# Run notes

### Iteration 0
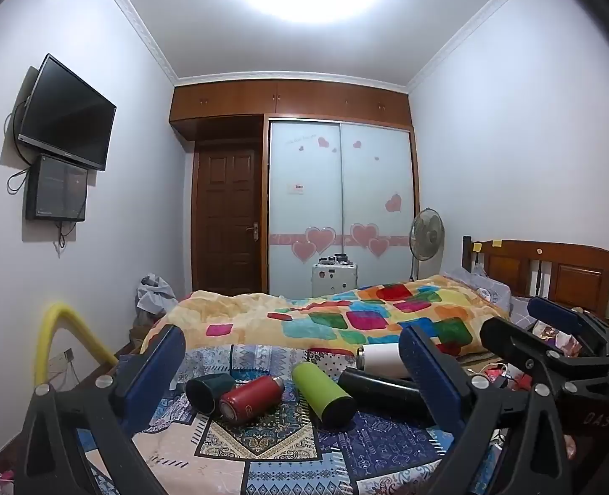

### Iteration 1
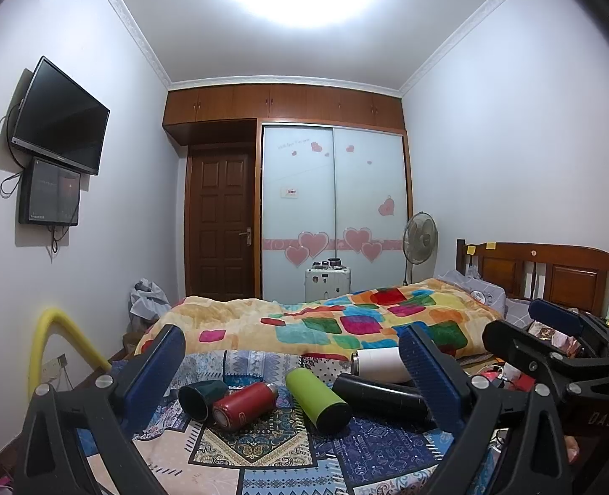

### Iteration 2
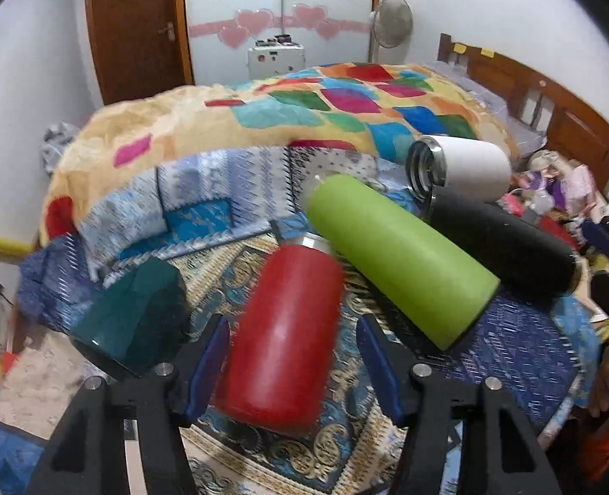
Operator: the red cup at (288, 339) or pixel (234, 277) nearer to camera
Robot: red cup at (288, 339)
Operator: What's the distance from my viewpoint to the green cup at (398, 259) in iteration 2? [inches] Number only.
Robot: 6.5
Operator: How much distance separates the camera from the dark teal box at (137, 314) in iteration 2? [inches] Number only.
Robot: 5.0
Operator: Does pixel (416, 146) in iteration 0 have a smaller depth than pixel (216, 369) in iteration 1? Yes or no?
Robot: no
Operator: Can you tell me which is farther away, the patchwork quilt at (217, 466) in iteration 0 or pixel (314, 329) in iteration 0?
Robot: pixel (314, 329) in iteration 0
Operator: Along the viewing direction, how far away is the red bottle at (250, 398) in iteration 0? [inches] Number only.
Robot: 14.8
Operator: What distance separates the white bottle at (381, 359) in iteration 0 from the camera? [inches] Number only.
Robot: 19.2
